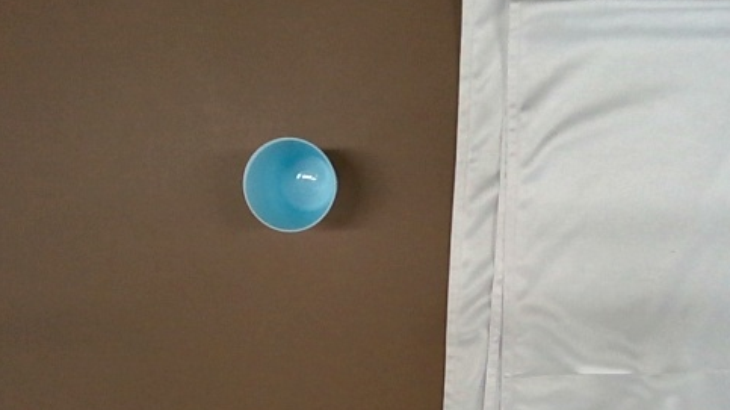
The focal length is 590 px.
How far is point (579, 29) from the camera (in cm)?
52.7
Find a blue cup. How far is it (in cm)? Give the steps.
Position in the image: (290, 183)
Edge pixels: (290, 138), (290, 232)
Apparent span = 232 − 138 = 94 px
Actual span ≈ 8.0 cm
Distance from the camera = focal length × actual span ÷ apparent span = 590 × 8.0 ÷ 94 = 50.2 cm
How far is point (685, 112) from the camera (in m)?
0.54
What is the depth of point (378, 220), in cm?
56.1
